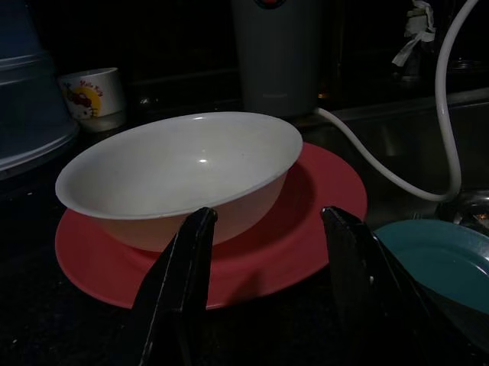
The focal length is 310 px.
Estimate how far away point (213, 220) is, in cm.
10.0
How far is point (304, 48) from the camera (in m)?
0.390
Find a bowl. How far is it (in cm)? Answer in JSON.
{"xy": [138, 182], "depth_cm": 24.7}
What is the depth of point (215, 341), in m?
0.147
